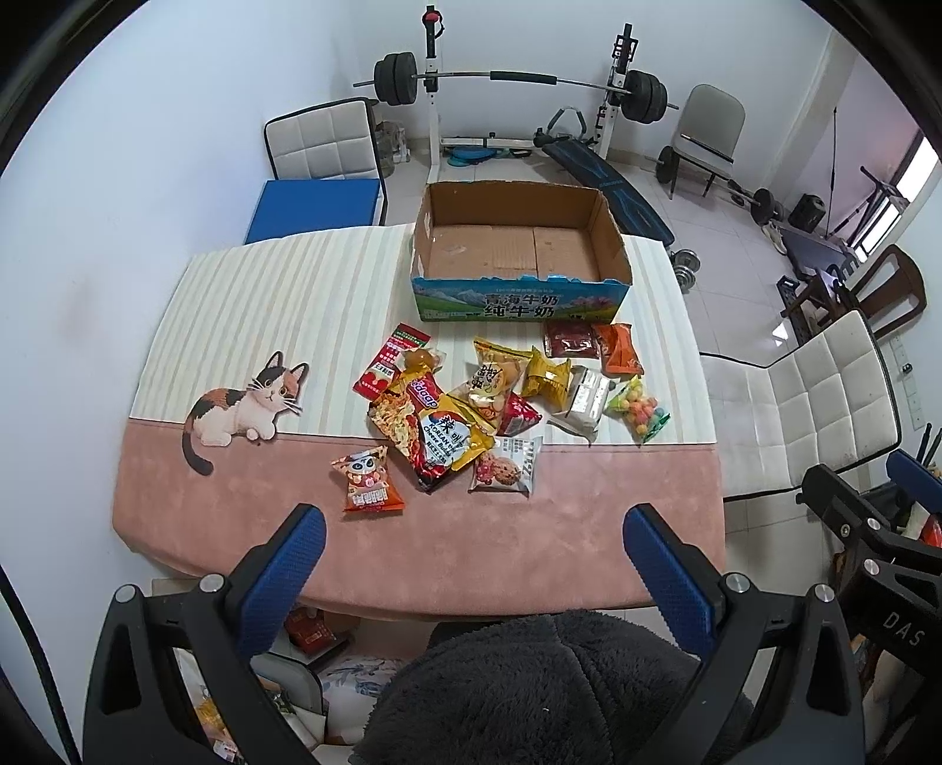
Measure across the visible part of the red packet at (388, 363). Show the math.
Physical size: about 13.3 cm
Opposite edges: (363, 396), (416, 329)
Apparent size = sqrt((416 - 363)^2 + (396 - 329)^2) = 85 px
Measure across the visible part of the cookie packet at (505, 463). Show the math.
Physical size: about 7.7 cm
Opposite edges: (476, 461), (534, 466)
Apparent size = sqrt((534 - 476)^2 + (466 - 461)^2) = 58 px
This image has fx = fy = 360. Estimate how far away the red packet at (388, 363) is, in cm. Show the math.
Distance from the camera = focal length * physical size / apparent size = 360 * 13.3 / 85 = 56.3 cm
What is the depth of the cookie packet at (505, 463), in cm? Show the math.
Distance from the camera = focal length * physical size / apparent size = 360 * 7.7 / 58 = 47.8 cm
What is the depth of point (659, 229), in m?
1.48
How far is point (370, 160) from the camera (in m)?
1.00
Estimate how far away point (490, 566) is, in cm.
42.9
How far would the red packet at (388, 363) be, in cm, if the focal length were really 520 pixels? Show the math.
Distance from the camera = focal length * physical size / apparent size = 520 * 13.3 / 85 = 81.4 cm
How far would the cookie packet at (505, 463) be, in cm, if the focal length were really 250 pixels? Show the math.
Distance from the camera = focal length * physical size / apparent size = 250 * 7.7 / 58 = 33.2 cm
